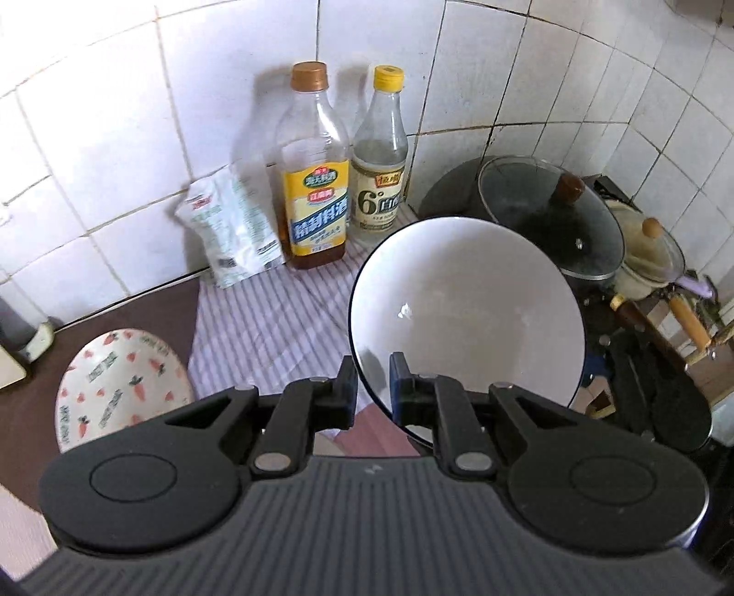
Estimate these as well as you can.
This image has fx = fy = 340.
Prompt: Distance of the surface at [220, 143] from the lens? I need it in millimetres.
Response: About 314 millimetres

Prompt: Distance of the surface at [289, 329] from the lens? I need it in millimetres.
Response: About 394 millimetres

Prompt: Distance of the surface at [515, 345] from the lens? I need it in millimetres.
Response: About 164 millimetres

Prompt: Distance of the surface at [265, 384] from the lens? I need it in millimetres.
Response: About 352 millimetres

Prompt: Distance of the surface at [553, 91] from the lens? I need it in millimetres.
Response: About 469 millimetres

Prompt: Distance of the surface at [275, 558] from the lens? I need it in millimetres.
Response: About 37 millimetres

